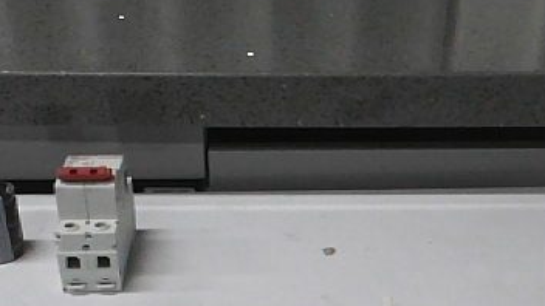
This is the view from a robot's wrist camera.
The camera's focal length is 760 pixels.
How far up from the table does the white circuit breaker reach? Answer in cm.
~7.2 cm
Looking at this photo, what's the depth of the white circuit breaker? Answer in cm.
~44.1 cm
